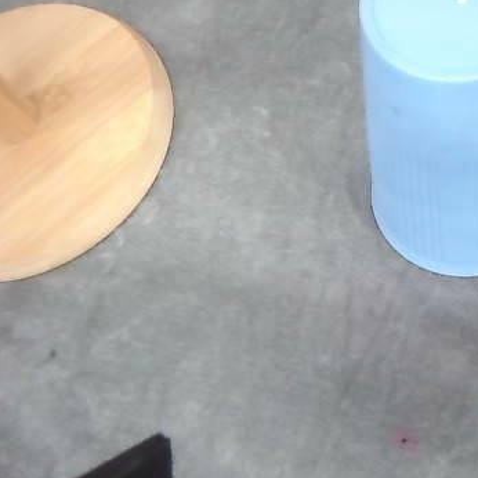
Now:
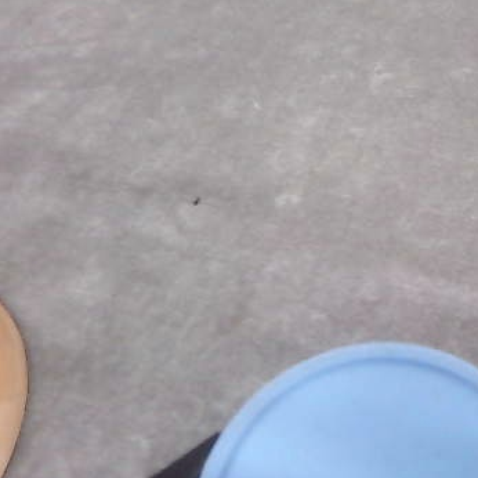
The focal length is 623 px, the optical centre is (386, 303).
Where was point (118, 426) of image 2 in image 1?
[242, 102]
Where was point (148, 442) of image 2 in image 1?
[267, 110]
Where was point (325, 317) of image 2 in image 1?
hidden
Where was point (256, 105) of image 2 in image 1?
out of view
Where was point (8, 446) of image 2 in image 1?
[169, 121]
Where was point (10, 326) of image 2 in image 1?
[144, 43]
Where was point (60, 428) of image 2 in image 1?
[201, 108]
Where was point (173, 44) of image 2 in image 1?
out of view
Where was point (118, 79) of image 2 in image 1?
out of view
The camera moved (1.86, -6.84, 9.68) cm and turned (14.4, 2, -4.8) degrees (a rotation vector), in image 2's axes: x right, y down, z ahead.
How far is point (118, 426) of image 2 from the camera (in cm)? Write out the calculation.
Same point in image 1: (242, 102)
Lens distortion: small
Corrected for the turn = (242, 102) rotated by (-14.4, -2, 4.8) degrees = (237, 252)
Disparity in y = 252 − 426 = -174 px
Pixels from centre = 252 − 303 = -51 px
Depth = (focal length × move down − pixels from centre × move ahead) / disparity = (623 × (-6.84) − (-51) × 9.68) / (-174) = (-4261.32 − (-493.68)) / (-174) = -3767.64 / (-174) = 21.7 cm
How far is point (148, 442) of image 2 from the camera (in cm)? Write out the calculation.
Same point in image 1: (267, 110)
Lens distortion: small
Corrected for the turn = (267, 110) rotated by (-14.4, -2, 4.8) degrees = (260, 262)
Disparity in y = 262 − 442 = -180 px
Pixels from centre = 262 − 303 = -41 px
Depth = (focal length × move down − pixels from centre × move ahead) / disparity = (623 × (-6.84) − (-41) × 9.68) / (-180) = (-4261.32 − (-396.88)) / (-180) = -3864.44 / (-180) = 21.5 cm
